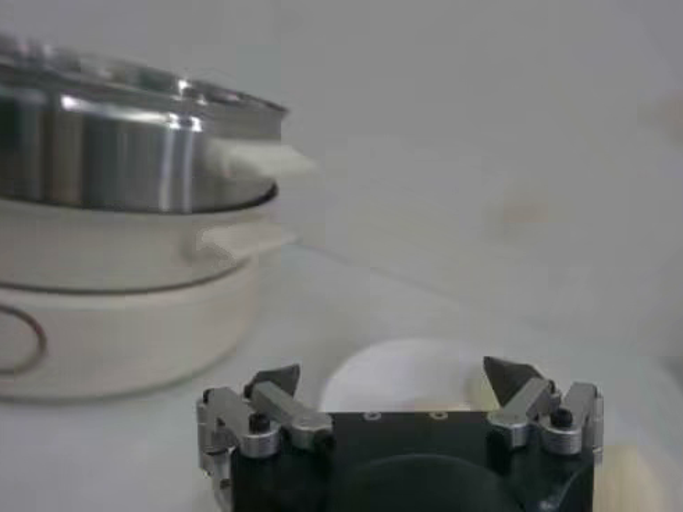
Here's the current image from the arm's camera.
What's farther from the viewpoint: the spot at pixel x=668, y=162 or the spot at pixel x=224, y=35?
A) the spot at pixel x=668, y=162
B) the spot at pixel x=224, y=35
B
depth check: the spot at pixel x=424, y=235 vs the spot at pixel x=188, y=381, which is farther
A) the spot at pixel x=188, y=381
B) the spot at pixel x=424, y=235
B
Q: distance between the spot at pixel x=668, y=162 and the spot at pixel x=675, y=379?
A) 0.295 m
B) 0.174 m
A
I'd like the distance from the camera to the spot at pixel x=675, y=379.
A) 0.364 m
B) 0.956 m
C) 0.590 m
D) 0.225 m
C
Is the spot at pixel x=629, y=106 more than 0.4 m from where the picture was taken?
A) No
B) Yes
B
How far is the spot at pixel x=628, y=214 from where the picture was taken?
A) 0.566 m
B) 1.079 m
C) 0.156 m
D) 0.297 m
A
